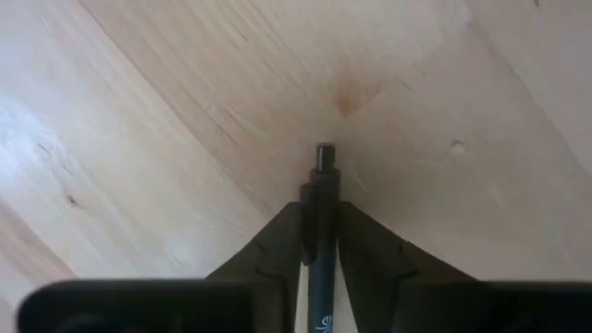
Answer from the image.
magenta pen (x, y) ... Can't see any magenta pen.
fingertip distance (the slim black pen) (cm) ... 1.1
